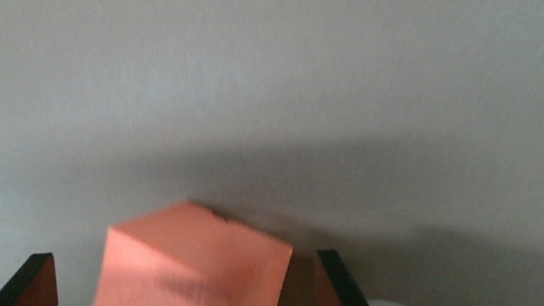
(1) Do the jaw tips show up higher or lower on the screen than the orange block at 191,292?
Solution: The jaw tips are higher in the photo.
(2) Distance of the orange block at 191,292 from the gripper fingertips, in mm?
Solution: 12 millimeters away.
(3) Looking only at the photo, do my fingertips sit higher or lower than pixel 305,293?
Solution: The fingertips are higher in the photo.
